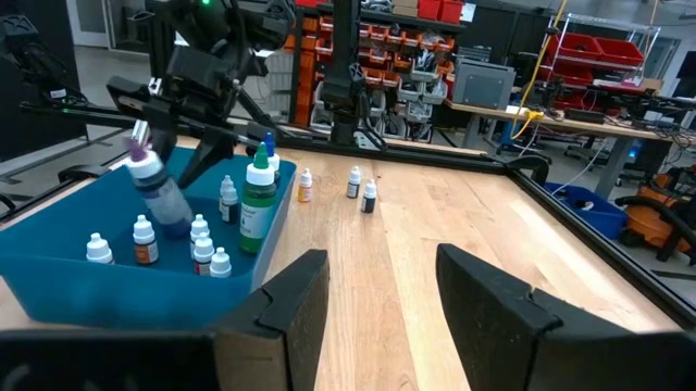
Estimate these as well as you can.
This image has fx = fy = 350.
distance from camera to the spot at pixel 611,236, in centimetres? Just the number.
239.3
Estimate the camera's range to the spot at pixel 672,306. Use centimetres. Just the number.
37.8
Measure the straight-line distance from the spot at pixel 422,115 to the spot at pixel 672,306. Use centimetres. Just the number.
199.6
